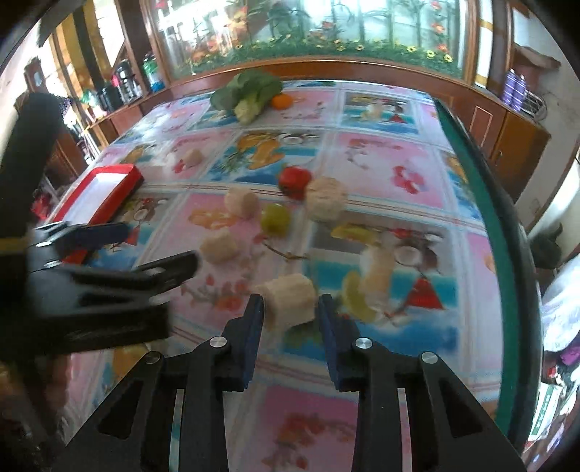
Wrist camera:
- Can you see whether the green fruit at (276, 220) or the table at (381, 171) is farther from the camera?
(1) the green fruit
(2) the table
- 2
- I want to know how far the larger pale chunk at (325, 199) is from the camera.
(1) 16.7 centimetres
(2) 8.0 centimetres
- 1
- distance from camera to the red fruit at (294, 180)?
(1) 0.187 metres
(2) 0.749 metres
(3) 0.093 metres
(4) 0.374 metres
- 1
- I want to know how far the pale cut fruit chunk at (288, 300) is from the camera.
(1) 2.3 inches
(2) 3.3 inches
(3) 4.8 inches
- 3
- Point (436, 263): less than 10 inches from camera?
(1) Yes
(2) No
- 1
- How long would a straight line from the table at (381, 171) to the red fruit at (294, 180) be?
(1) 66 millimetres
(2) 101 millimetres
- 2
